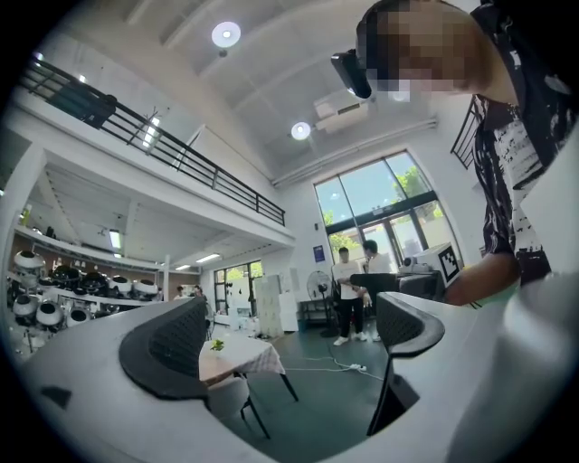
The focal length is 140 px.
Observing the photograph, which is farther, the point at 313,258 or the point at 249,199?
the point at 313,258

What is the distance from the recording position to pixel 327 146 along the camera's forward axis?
14.181ft

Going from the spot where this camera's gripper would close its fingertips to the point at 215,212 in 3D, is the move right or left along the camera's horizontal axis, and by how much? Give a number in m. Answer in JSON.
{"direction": "left", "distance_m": 1.336}

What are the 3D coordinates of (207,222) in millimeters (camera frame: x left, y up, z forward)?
(1467, 132, 2112)

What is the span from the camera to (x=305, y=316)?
11.621 ft

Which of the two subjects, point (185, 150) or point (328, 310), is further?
point (328, 310)

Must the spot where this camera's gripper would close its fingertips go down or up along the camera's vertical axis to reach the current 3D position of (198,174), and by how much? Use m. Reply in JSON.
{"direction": "up", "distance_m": 1.162}

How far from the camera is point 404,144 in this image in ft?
11.43

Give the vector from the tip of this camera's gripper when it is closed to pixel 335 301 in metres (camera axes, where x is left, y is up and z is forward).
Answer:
(-1.056, -1.779, 3.118)

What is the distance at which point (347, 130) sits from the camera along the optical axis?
4003mm

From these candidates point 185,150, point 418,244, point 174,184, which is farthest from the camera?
point 418,244

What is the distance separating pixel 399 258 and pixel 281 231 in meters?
3.39

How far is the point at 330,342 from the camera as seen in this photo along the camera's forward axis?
2.20 m

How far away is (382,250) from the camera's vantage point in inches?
137.13

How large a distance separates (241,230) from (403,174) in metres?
5.07

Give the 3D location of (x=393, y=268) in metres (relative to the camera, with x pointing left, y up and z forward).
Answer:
(-2.702, -1.025, 3.201)

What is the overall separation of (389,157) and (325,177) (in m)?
2.46

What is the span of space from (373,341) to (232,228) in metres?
3.27

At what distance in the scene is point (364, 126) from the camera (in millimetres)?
3831

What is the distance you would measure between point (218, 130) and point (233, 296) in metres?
6.16

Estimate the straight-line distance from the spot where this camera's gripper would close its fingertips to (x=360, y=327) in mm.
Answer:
2956

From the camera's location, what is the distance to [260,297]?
4.12 meters

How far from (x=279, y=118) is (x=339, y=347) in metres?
5.82

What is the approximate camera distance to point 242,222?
2.65 m

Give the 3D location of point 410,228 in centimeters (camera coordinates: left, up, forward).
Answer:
(-331.6, 6.6, 322.7)

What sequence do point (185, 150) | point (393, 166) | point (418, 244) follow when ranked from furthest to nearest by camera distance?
point (393, 166)
point (418, 244)
point (185, 150)

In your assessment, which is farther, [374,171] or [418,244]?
[374,171]
